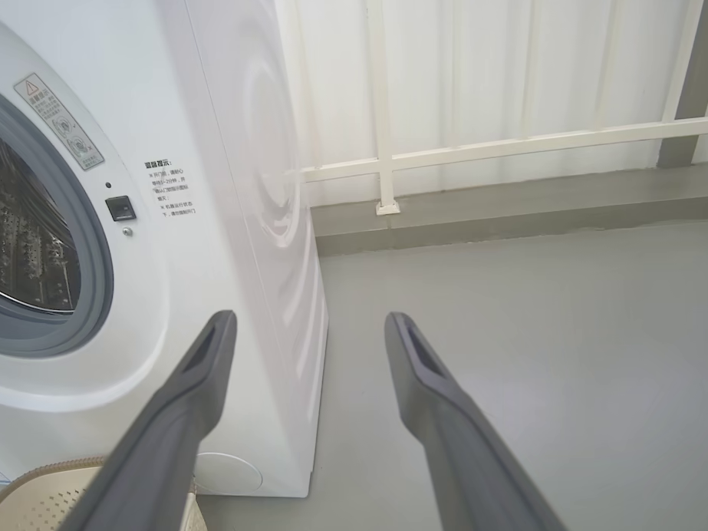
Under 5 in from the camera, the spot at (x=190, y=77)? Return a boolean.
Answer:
false
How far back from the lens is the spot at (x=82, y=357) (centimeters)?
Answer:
around 40.3 cm
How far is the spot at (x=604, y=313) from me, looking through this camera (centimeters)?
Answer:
around 83.4 cm
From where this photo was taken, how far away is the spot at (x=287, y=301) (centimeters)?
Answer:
around 49.2 cm
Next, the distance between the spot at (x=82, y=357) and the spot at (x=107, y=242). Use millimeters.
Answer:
around 175 mm
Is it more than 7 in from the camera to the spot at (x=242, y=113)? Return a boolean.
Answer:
true
